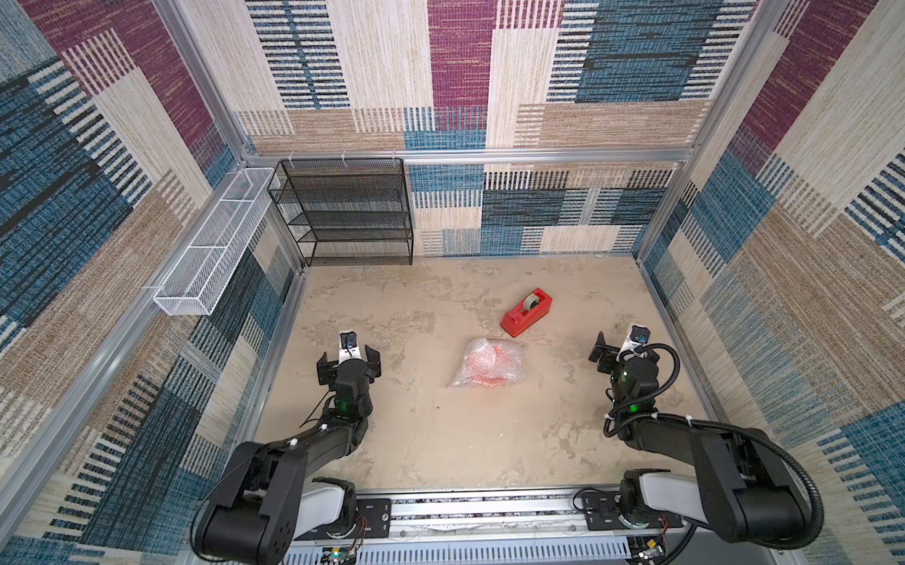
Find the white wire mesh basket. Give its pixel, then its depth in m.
(198, 280), 0.721 m
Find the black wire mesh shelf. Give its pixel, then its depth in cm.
(343, 212), 111.8 cm
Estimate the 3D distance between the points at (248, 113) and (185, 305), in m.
0.498
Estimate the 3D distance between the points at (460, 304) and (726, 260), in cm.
69.7
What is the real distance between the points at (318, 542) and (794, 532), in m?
0.783
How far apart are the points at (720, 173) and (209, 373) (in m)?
1.313
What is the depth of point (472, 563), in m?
0.709
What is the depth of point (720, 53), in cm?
79.3
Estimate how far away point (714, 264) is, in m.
0.918
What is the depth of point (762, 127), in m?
0.761
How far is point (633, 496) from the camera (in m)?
0.671
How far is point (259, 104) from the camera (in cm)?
85.7
